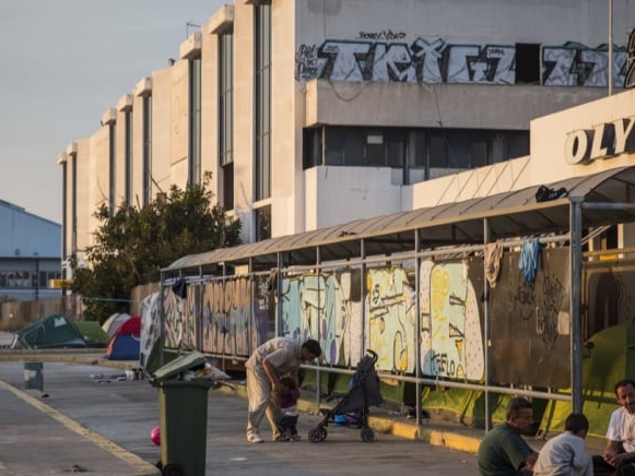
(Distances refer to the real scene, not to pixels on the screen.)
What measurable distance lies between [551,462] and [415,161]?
135 ft

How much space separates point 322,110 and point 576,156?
24168 mm

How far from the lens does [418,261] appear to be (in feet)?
62.4

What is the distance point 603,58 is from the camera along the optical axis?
53326 millimetres

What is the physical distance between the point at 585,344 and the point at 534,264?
1831mm

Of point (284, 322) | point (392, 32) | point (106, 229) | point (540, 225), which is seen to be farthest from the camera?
point (106, 229)

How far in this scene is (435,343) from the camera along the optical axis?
61.3 ft

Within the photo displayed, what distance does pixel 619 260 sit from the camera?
18295mm

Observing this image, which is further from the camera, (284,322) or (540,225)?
(284,322)

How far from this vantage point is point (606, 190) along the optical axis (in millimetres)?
16065

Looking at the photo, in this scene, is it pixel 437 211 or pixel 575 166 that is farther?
pixel 575 166

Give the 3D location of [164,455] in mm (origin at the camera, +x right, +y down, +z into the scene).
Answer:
(-1561, 2224, 13432)

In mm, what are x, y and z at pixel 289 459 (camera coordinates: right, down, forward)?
(-338, 2631, 15667)

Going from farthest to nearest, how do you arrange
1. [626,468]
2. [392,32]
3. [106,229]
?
[106,229], [392,32], [626,468]

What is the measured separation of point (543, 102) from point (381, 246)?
28.5 meters

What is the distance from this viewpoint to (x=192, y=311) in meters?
33.4

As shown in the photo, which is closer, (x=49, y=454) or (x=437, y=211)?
(x=49, y=454)

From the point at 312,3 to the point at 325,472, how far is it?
3835 centimetres

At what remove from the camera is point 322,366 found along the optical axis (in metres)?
23.1

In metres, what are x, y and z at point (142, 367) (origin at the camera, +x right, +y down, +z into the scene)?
(-4.66, 3.45, 35.13)

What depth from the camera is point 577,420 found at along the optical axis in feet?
37.4

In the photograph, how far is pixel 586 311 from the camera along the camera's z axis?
18343mm

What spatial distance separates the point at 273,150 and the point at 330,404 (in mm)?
31112
